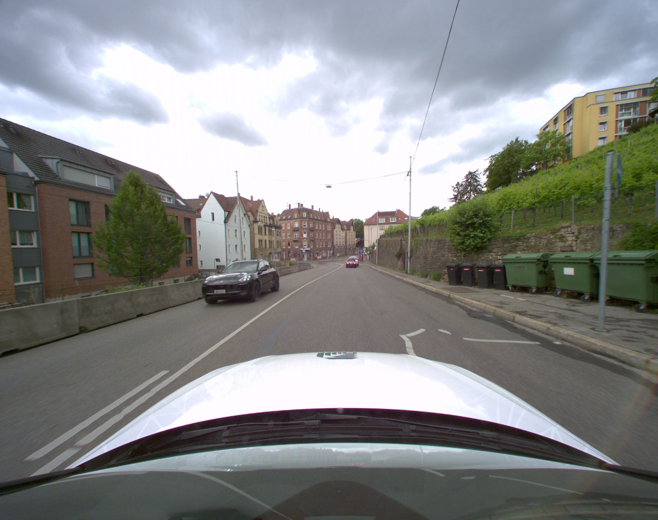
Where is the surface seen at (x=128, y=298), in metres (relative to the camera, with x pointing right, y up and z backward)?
(-6.12, -1.17, -7.34)

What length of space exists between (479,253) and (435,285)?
2.52 m

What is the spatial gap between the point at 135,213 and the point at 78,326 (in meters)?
11.7

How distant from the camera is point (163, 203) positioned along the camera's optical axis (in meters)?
15.1

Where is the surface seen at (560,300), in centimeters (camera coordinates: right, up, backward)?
(707, -128, -765)

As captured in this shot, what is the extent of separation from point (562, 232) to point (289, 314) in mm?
10344

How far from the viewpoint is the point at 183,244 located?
1463 cm

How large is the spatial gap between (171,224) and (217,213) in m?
32.6

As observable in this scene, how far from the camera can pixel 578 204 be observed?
9.46m

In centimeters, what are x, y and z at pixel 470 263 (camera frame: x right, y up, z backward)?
(632, -25, -1141)

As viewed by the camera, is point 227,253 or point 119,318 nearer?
point 119,318

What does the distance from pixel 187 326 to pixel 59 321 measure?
2642mm

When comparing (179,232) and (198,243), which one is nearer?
(179,232)

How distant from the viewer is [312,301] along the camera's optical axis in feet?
29.2

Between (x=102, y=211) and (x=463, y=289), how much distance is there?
31.1 metres

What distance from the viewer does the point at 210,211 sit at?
44566 millimetres

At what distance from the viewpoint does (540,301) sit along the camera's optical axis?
7.64 meters

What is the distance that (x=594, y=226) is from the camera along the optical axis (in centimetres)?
811

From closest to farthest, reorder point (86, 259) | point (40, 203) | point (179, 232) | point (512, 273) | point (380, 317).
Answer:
point (380, 317) < point (512, 273) < point (179, 232) < point (40, 203) < point (86, 259)

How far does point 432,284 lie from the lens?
13.3 metres

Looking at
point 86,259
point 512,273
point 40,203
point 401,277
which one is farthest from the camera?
point 86,259

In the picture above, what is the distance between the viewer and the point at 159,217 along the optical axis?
13727mm

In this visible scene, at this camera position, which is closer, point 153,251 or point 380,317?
point 380,317
